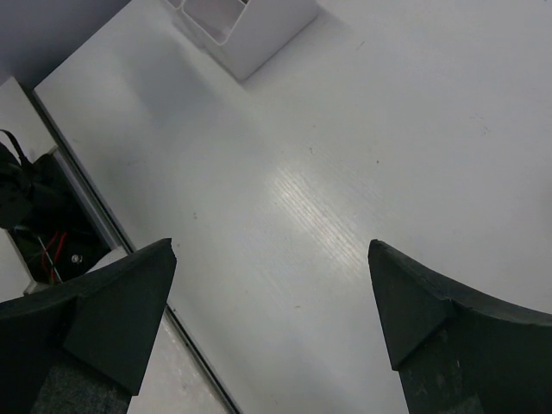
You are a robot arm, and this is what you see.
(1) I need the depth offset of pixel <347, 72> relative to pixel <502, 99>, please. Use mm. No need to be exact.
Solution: 57 mm, approximately.
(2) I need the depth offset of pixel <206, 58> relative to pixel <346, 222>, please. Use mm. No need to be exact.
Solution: 118 mm, approximately.
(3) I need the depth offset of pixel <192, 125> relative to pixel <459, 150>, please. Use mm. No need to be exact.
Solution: 96 mm, approximately.
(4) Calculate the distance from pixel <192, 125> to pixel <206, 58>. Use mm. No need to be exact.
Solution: Estimated: 108 mm.
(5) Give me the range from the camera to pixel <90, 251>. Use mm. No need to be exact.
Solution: About 423 mm from the camera.
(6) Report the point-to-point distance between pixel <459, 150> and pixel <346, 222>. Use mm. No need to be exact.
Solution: Roughly 142 mm.
